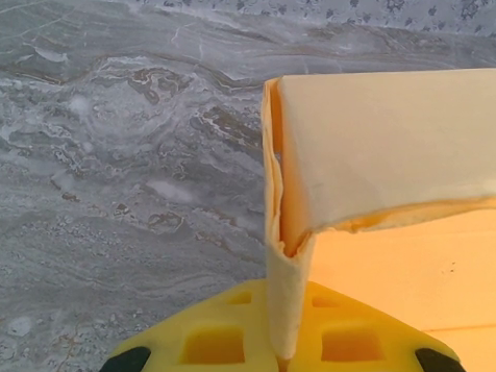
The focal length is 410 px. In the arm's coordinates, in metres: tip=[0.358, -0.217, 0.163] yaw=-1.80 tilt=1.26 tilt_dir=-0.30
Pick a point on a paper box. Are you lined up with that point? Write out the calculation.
Paper box: at (436, 196)
Where the gripper would land if it went straight down: (281, 306)
Error right in the picture: about 0.009 m
Error up in the picture: about -0.007 m (measured parallel to the ground, though from here the point appears above the landing spot)
Picture right, in the arm's axes = (cos(yaw), sin(yaw)) = (cos(-1.80), sin(-1.80)) = (-0.227, -0.974)
Picture up, in the arm's axes = (-sin(yaw), cos(yaw)) = (0.974, -0.227)
Move = error right * picture right + error up * picture up = 0.009 * (-0.227, -0.974) + (-0.007) * (0.974, -0.227) = (-0.009, -0.007) m
New position = tip + move = (0.358, -0.217) + (-0.009, -0.007) = (0.349, -0.224) m
Distance to move = sqrt((-0.009)^2 + (-0.007)^2) = 0.011 m
Lined up (within 0.02 m)? 0.011 < 0.02, so yes
